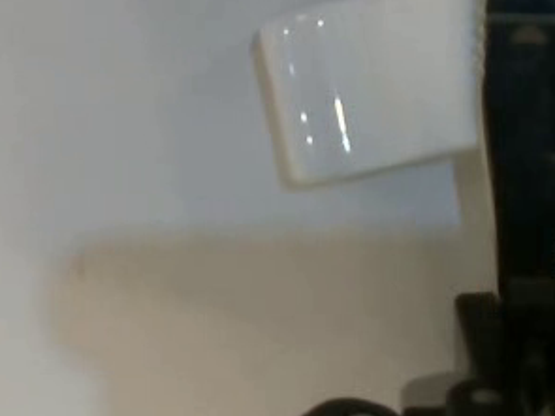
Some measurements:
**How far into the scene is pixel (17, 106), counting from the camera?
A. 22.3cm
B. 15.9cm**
A

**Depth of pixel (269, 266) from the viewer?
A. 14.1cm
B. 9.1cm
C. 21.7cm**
C

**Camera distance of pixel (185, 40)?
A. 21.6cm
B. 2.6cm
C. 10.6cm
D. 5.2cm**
A

